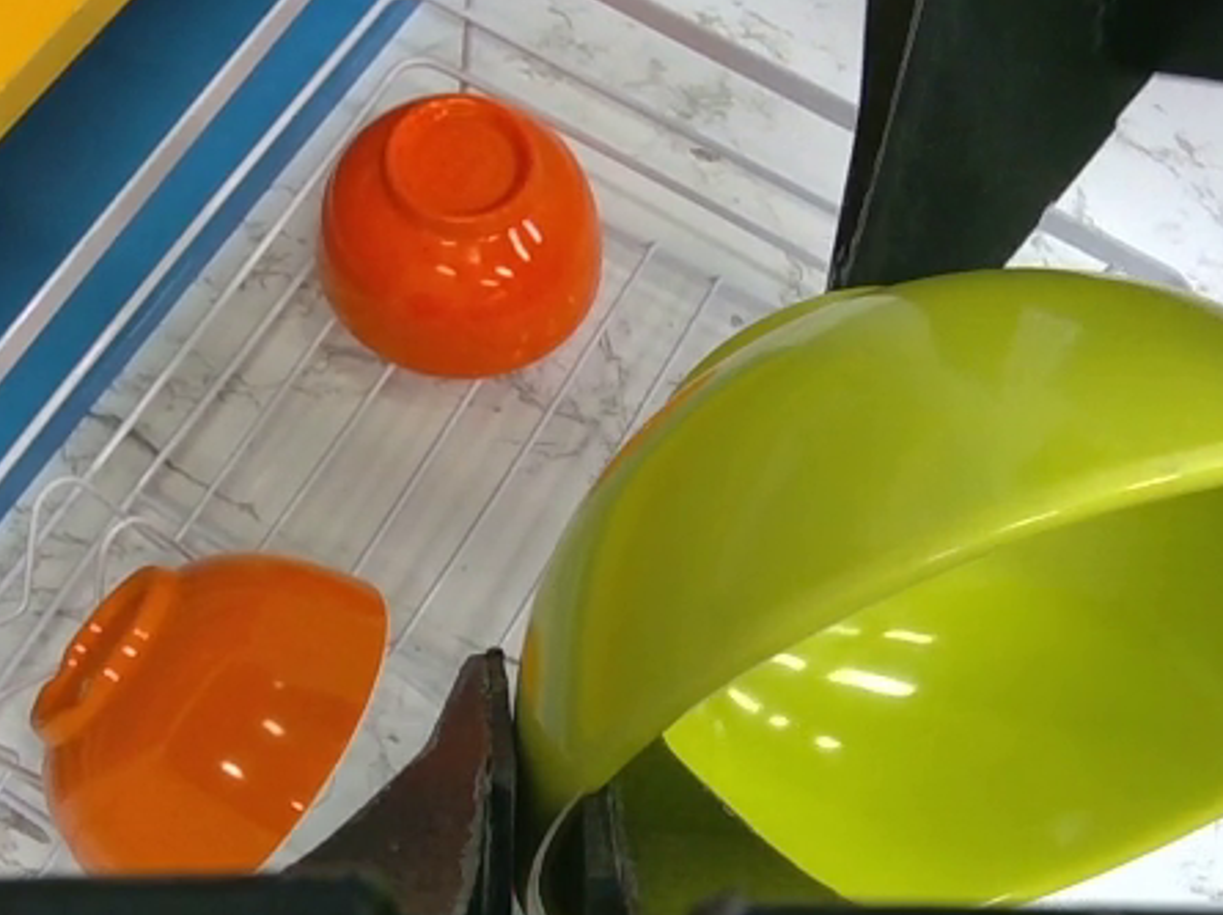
1. Counting pixel columns from the left edge, does the lime green bowl near (905, 487) come after the middle column?
Yes
2. Which side, left or right, should the arm veer to deliberately nudge the lime green bowl near (905, 487)?
Right
